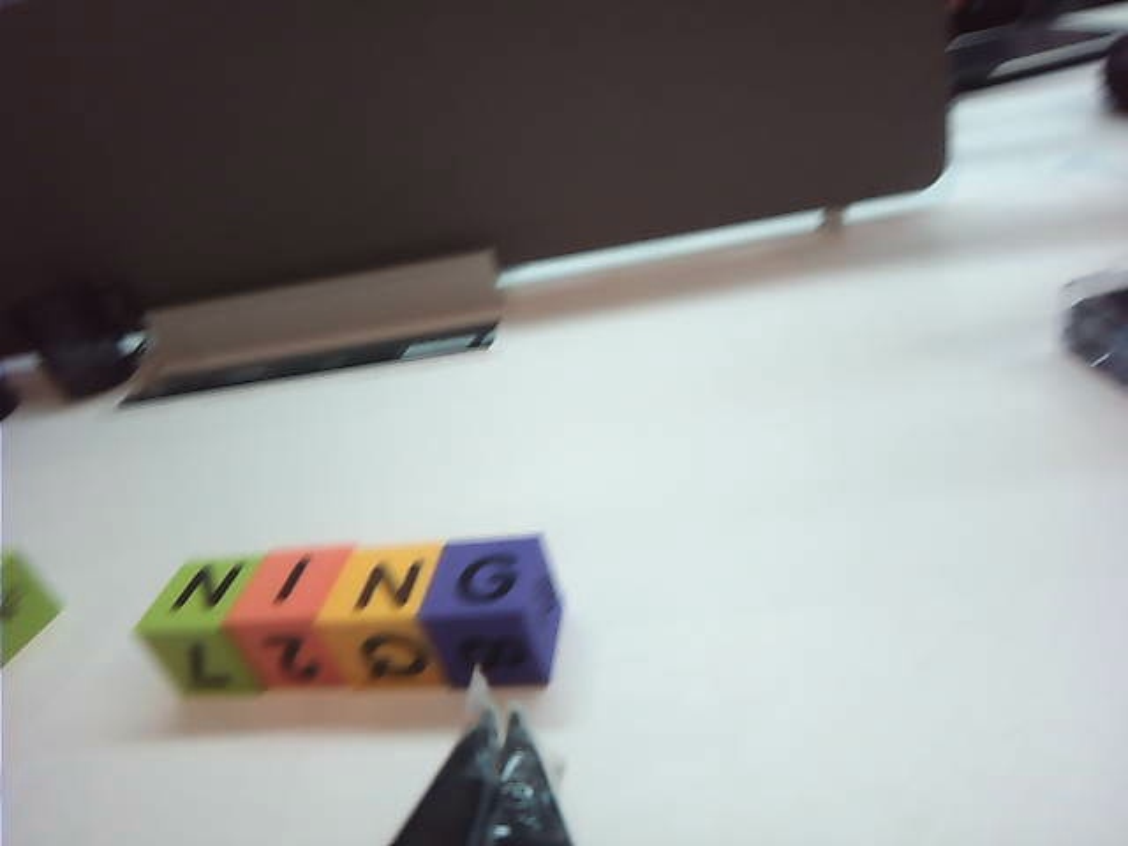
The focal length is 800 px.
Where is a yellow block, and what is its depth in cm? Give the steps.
Position in the image: (374, 635)
Edges: (377, 548), (381, 684)
Apparent size = sqrt((381 - 377)^2 + (684 - 548)^2) = 136 px
Actual size: about 6.4 cm
Distance = focal length * actual size / apparent size = 800 * 6.4 / 136 = 37.6 cm
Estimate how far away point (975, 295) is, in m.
0.594
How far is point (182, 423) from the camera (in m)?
0.705
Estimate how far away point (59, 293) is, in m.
0.788
